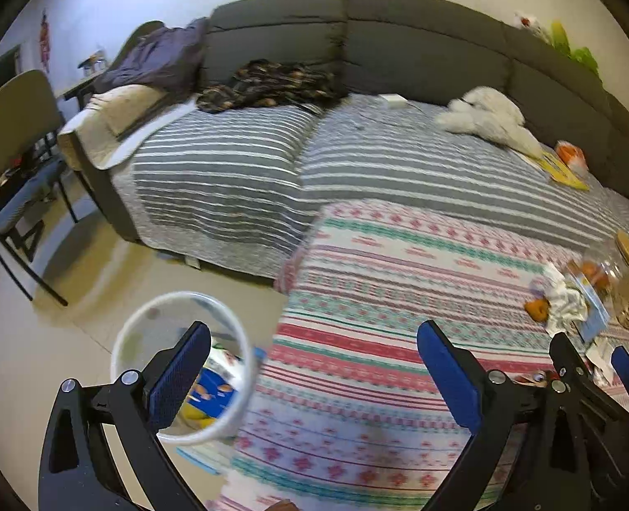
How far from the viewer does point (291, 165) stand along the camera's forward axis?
0.416m

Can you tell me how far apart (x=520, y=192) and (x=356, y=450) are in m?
0.450

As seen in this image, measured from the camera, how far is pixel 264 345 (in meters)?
0.557

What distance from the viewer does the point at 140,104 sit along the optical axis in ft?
1.787

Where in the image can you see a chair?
[13,141]

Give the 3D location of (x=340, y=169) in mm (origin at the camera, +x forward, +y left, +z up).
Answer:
(389, -41, 136)

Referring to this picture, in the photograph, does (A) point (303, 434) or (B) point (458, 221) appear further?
(B) point (458, 221)

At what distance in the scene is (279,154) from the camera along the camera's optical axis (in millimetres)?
413

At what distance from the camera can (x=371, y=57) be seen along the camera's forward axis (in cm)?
60.9

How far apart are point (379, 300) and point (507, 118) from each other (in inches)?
21.07

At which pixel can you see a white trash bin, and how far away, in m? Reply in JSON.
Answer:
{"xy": [129, 339], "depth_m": 0.251}

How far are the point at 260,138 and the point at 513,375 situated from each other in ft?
1.727

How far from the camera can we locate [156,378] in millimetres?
67

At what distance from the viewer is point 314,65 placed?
649 millimetres

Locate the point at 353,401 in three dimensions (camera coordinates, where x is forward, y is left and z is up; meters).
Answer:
(0.202, -0.035, -0.132)

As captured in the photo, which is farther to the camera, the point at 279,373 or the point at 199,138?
the point at 199,138

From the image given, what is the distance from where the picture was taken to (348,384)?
0.698ft

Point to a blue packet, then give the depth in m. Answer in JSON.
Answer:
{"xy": [210, 395], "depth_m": 0.288}

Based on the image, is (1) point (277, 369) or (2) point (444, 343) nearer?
(2) point (444, 343)

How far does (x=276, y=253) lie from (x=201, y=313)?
248 millimetres
